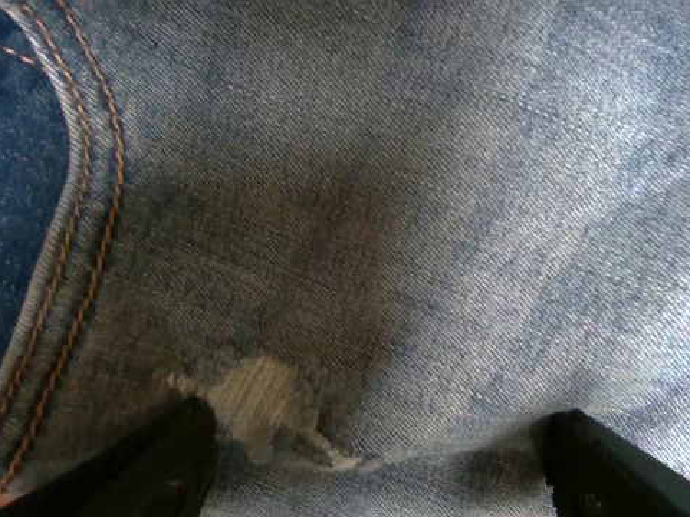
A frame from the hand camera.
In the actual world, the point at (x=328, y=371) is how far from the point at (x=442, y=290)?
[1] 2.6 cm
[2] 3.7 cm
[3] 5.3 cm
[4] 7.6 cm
[1] 2.6 cm
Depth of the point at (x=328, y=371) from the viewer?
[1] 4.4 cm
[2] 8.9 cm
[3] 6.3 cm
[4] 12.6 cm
[2] 8.9 cm
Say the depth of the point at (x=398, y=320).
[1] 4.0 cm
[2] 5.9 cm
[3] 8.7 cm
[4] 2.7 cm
[3] 8.7 cm
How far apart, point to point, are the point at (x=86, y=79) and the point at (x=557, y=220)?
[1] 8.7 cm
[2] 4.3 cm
[1] 8.7 cm
